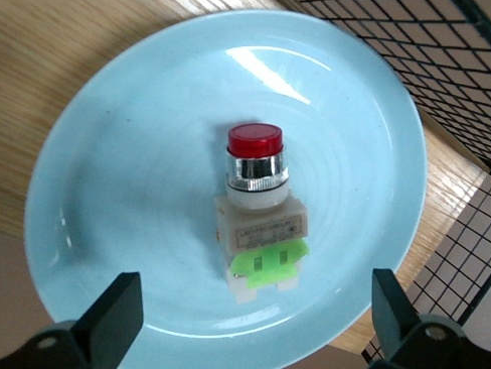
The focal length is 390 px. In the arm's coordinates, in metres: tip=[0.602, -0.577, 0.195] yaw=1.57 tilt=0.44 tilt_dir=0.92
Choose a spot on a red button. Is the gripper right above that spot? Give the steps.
Red button: at (256, 212)
Where the gripper would land: (254, 268)
Gap right in the image ≈ 0.004 m
Gap up in the image ≈ 0.025 m
Image right, in the arm's axes = (cos(yaw), sin(yaw)) = (cos(1.57), sin(1.57)) = (0.001, 1.000)
Image up, in the arm's axes = (-sin(yaw), cos(yaw)) = (-1.000, 0.001)
Move = gap right × image right + gap up × image up = 0.004 × (0.001, 1.000) + 0.025 × (-1.000, 0.001) = (-0.025, 0.004) m
New position = tip + move = (0.602, -0.577) + (-0.025, 0.004) = (0.577, -0.573) m
Length of the move = √((-0.025)² + 0.004²) = 0.025 m
Lined up (within 0.02 m)? 0.025 ≥ 0.02, so no
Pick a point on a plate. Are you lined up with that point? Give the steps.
Plate: at (141, 147)
Where the gripper would land: (254, 268)
Gap right in the image ≈ -0.039 m
Gap up in the image ≈ 0.052 m
Image right, in the arm's axes = (cos(yaw), sin(yaw)) = (cos(1.57), sin(1.57)) = (0.001, 1.000)
Image up, in the arm's axes = (-sin(yaw), cos(yaw)) = (-1.000, 0.001)
Move = gap right × image right + gap up × image up = -0.039 × (0.001, 1.000) + 0.052 × (-1.000, 0.001) = (-0.052, -0.039) m
New position = tip + move = (0.602, -0.577) + (-0.052, -0.039) = (0.550, -0.616) m
Length of the move = √((-0.052)² + (-0.039)²) = 0.065 m
Lined up (within 0.02 m)? 0.065 ≥ 0.02, so no
